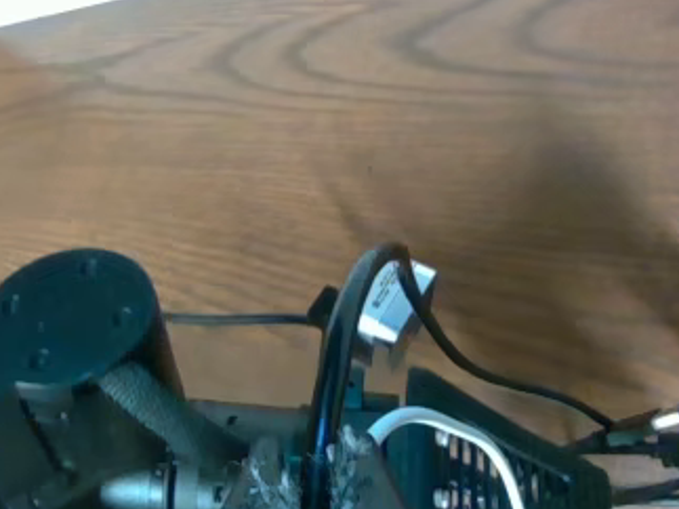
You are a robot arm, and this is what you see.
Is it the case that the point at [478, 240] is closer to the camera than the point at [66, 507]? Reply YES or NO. NO
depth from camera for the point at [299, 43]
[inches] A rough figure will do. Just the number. 23
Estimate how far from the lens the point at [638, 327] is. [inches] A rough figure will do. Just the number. 15
